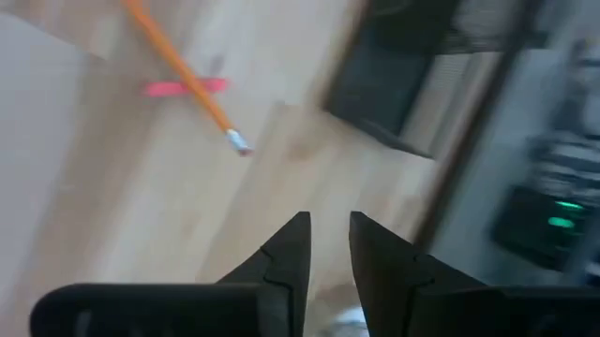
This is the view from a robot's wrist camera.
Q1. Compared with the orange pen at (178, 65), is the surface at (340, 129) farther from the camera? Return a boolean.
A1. true

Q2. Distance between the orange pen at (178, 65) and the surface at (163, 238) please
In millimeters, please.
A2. About 120 millimeters, straight-line.

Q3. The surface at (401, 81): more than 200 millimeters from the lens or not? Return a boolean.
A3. true

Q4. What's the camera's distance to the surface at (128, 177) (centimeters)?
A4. About 19.4 centimeters from the camera.

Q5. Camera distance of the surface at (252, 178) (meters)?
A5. 0.242 meters, roughly.

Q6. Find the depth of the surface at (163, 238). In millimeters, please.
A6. It's 217 millimeters away.

